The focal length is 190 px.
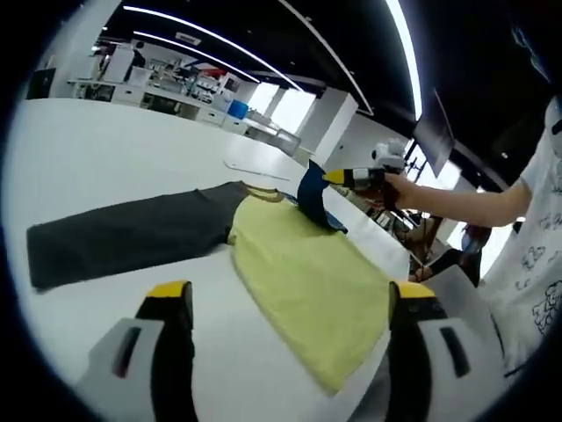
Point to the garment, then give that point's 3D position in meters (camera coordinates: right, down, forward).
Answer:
(299,264), at (0.016, 0.096, 0.297)

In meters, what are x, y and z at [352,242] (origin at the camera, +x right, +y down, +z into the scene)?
(0.174, 0.099, 0.483)

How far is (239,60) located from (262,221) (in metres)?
7.11

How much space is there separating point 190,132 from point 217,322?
0.73 metres

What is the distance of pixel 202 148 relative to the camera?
0.55m

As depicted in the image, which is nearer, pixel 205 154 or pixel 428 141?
pixel 205 154

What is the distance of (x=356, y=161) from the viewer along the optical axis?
504.1cm

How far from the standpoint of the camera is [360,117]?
16.189 feet

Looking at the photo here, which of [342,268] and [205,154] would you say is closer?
[342,268]

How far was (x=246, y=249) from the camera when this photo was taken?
0.26 m

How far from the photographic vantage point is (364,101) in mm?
4013

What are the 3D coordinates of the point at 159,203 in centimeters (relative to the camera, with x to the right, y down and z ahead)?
(-19.9, -0.4, 23.4)

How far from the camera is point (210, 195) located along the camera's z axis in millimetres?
335

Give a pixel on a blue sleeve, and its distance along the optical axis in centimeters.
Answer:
(313, 198), 42.5 centimeters

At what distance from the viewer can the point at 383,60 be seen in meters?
2.16

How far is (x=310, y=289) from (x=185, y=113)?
2.89 m

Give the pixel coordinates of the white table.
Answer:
[97, 158]

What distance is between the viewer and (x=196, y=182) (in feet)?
1.15

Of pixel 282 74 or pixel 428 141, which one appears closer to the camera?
pixel 428 141

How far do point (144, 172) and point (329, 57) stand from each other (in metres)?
4.20
